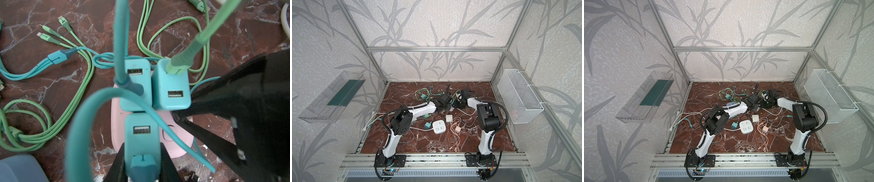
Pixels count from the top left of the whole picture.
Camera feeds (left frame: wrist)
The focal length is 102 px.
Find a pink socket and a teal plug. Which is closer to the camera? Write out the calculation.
Pink socket: pixel (117, 126), depth ≈ 11.7 cm
Teal plug: pixel (142, 131), depth ≈ 7.3 cm
Depths: 7.3 < 11.7
Closer to the camera: teal plug
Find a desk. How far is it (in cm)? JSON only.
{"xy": [47, 79], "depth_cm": 16.2}
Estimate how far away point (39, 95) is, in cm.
15.7
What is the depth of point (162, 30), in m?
0.178
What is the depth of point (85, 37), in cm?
17.6
